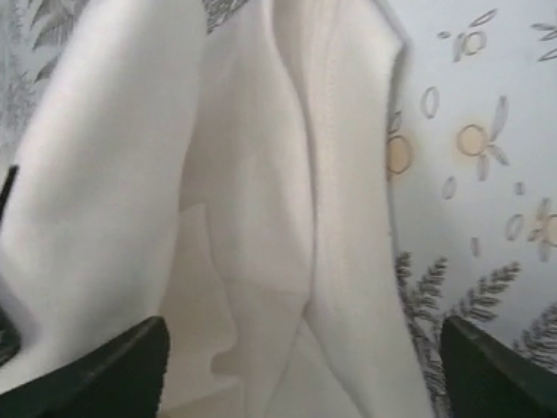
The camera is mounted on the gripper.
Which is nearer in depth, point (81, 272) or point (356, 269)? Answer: Pretty sure it's point (81, 272).
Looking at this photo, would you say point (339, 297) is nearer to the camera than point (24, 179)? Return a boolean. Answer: false
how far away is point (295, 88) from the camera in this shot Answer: Around 7.9 in.
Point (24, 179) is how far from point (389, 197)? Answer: I'd say 4.0 in.
